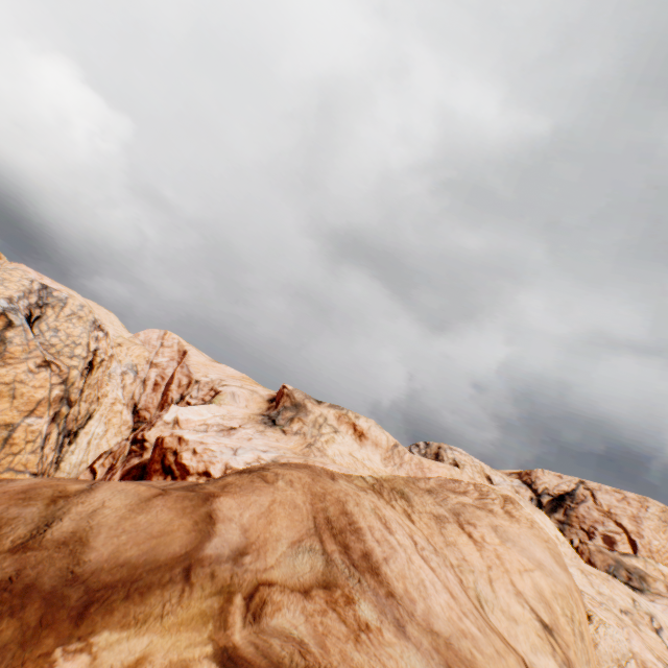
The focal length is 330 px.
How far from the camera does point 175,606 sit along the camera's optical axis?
147 inches

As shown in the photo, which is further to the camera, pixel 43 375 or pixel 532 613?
pixel 43 375

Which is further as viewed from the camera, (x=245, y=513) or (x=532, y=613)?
(x=532, y=613)

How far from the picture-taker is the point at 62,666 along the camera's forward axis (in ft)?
9.76

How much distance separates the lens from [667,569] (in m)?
41.5

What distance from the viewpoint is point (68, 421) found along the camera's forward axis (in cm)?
2995

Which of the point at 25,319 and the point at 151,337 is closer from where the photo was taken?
the point at 25,319

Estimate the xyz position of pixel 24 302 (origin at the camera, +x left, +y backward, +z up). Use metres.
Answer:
(24.03, -25.94, 2.47)

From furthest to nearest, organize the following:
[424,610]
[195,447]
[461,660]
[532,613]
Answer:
[195,447], [532,613], [424,610], [461,660]

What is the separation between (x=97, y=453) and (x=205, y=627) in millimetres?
40105

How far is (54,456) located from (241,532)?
33603 mm

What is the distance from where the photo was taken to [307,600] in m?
4.61

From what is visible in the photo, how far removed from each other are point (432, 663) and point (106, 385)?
41.7m

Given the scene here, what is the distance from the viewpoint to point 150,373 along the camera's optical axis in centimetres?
4469

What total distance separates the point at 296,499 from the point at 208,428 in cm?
2916

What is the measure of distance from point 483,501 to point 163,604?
30.8ft

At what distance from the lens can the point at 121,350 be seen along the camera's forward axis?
44.5 meters

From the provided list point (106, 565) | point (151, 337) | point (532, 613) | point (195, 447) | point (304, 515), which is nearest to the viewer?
point (106, 565)

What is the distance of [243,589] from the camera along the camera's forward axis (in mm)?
4301

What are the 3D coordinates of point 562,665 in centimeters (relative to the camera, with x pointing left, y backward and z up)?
(-397, -582, -577)

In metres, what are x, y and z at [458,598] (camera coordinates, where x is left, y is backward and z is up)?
(-2.15, -5.75, -4.55)

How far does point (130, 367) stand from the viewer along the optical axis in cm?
4381

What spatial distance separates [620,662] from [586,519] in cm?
7840
